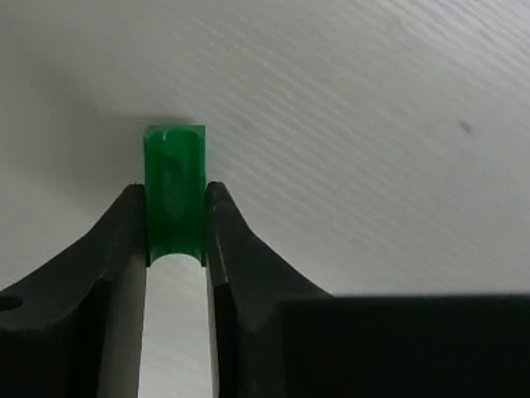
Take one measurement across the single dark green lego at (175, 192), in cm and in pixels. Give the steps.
Real span ≈ 3.4 cm
Edge pixels: (175, 124), (175, 253)
Span in pixels = 253 - 124 = 129 px
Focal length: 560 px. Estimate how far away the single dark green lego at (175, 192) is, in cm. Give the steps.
Distance = focal length · real span / span in pixels = 560 · 3.4 / 129 = 14.8 cm
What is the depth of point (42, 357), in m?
0.047
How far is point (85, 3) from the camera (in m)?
0.148
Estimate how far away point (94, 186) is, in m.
0.163
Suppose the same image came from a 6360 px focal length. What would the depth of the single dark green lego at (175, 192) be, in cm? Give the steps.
Distance = focal length · real span / span in pixels = 6360 · 3.4 / 129 = 167.6 cm
